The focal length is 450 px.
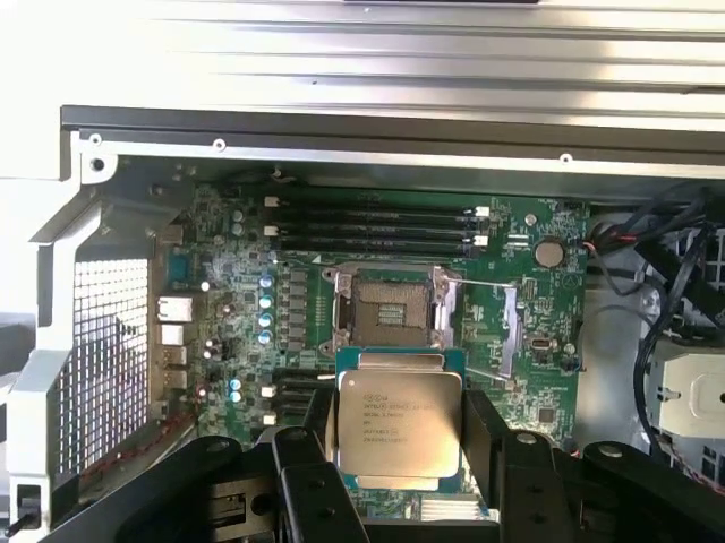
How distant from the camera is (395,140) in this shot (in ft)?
0.58

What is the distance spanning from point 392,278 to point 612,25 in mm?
202

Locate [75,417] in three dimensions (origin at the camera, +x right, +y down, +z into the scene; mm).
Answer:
(-138, 68, 212)

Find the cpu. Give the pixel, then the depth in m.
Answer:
[400, 423], 0.138 m

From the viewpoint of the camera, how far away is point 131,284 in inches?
10.79

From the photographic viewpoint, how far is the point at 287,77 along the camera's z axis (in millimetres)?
175

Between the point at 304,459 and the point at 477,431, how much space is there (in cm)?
5.3

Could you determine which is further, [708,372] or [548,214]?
[548,214]

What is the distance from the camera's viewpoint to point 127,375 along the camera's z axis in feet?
0.90

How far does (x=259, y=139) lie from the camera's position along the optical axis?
17.7 cm

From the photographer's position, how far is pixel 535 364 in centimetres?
33.5

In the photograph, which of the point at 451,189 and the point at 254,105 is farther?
the point at 451,189

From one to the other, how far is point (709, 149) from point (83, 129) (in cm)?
25.1

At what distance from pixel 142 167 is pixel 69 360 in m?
0.10

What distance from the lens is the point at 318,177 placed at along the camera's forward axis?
304 mm

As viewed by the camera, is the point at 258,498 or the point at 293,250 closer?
the point at 258,498

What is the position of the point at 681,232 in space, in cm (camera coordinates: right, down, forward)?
(23.2, -3.2, 32.0)

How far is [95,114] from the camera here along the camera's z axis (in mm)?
176
